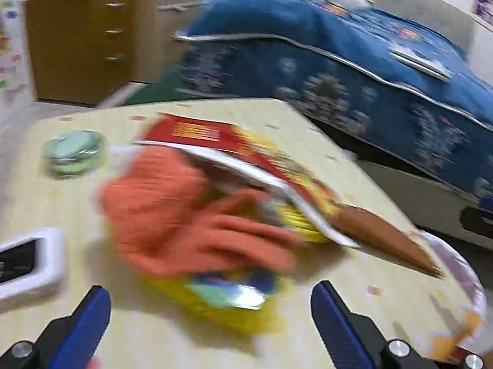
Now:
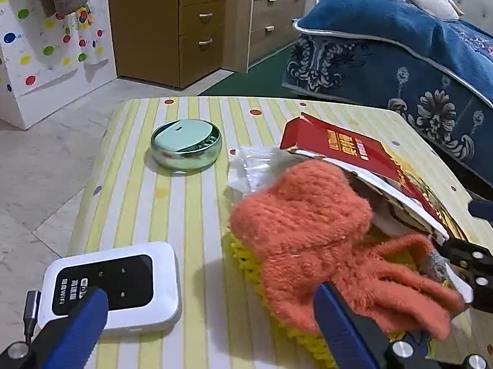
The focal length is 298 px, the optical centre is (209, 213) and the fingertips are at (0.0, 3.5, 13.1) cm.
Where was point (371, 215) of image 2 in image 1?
[205, 180]
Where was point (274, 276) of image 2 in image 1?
[119, 234]
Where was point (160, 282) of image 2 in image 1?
[48, 255]
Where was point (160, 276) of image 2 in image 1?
[49, 250]
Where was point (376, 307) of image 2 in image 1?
[212, 250]
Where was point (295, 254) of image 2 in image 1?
[132, 214]
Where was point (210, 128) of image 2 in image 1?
[90, 136]
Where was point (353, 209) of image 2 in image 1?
[182, 176]
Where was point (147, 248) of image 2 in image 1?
[39, 232]
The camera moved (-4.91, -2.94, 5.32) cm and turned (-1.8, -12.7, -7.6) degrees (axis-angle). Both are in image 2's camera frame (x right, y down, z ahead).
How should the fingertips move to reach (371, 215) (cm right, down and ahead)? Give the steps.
Match in image 1: (205, 180)
Lens distortion: too large to triangulate
Depth by eye ~ 14.4 cm
Right of the camera ~ 8.7 cm
Down from the camera ~ 0.1 cm
Offset = (right, down, depth) - fingertips = (8.7, 0.1, 14.4) - (0.0, 3.5, 13.1) = (8.7, -3.4, 1.3) cm
If I closed now, would that point be between the fingertips? no
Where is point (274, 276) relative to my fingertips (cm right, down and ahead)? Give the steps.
Match in image 1: (119, 234)
Lens distortion: too large to triangulate
Depth by eye ~ 14.1 cm
Right of the camera = (x - centre x) * depth / focal length = (274 - 209) * 14.1 / 298 = 3.1 cm
Down from the camera = (y - centre y) * depth / focal length = (276 - 213) * 14.1 / 298 = 3.0 cm
Offset = (right, down, depth) - fingertips = (3.1, 3.0, 14.1) - (0.0, 3.5, 13.1) = (3.1, -0.5, 1.0) cm
If I closed now, would that point be between the fingertips? maybe
